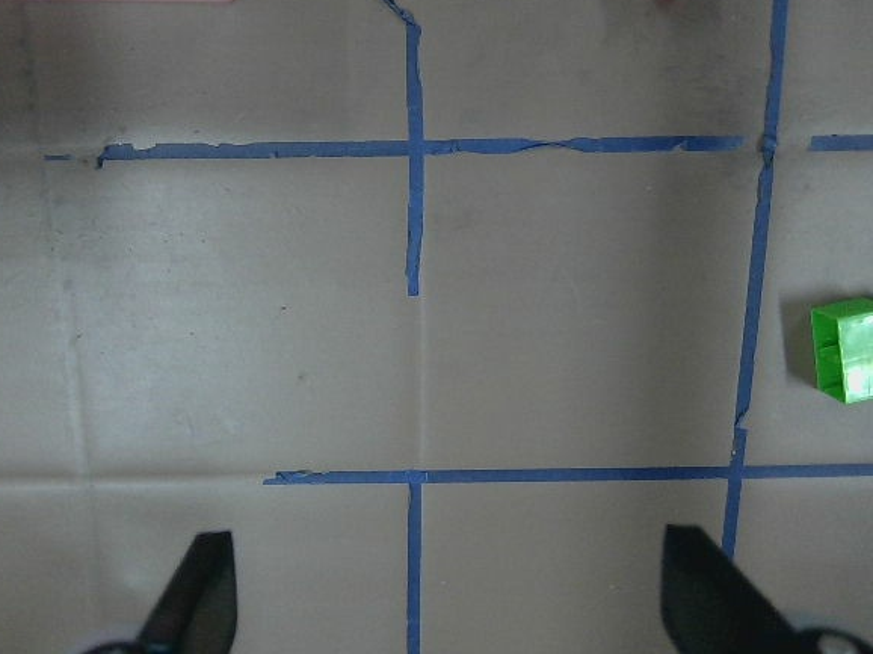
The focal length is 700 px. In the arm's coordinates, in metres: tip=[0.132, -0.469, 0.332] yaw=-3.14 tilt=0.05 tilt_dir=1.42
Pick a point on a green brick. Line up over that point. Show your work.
Green brick: at (845, 322)
Going straight down, the gripper lands at: (415, 304)
Error right in the image ≈ 0.287 m
Error up in the image ≈ -0.011 m
Image right, in the arm's axes = (cos(yaw), sin(yaw)) = (cos(-3.14), sin(-3.14)) = (-1.000, -0.002)
Image up, in the arm's axes = (-sin(yaw), cos(yaw)) = (0.002, -1.000)
Move = error right × image right + error up × image up = 0.287 × (-1.000, -0.002) + (-0.011) × (0.002, -1.000) = (-0.287, 0.010) m
New position = tip + move = (0.132, -0.469) + (-0.287, 0.010) = (-0.155, -0.459) m
Distance to move = √((-0.287)² + 0.010²) = 0.287 m
Lined up already (within 0.02 m)? 0.287 ≥ 0.02, so no
